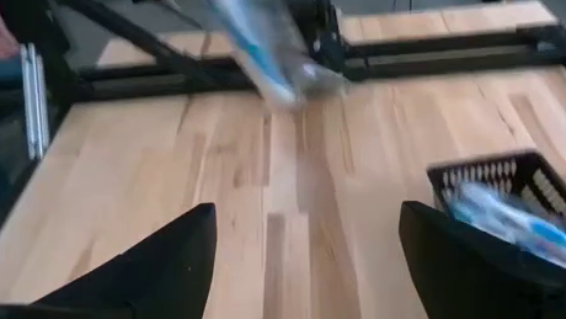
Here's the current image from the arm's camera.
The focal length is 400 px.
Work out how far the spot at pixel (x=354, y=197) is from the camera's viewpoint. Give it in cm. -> 44.2 cm from the camera.
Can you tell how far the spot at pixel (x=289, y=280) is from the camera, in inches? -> Approximately 15.1 in.
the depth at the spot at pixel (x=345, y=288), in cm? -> Depth: 37.4 cm.
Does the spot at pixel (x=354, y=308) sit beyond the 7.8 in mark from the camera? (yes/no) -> Yes
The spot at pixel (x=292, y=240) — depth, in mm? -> I'd estimate 414 mm.
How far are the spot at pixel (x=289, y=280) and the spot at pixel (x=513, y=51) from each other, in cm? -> approx 47.2 cm
